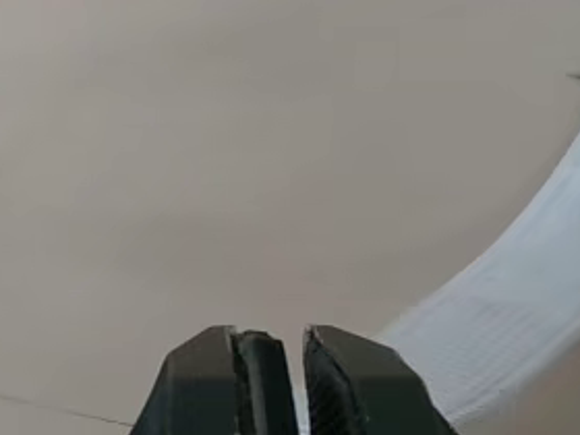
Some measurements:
> How far is the loose strap seen at (574, 220) to the spot at (15, 342) (centimeters)?
16.0 centimeters
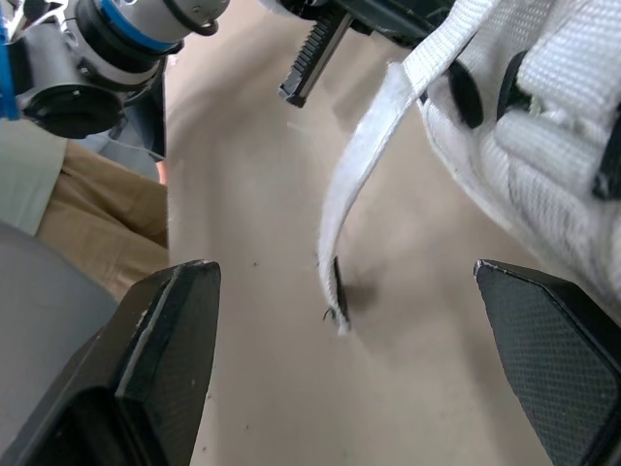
> How far is the loose strap seen at (350, 194) to the spot at (562, 204) (centimeters)?
5.3 centimeters
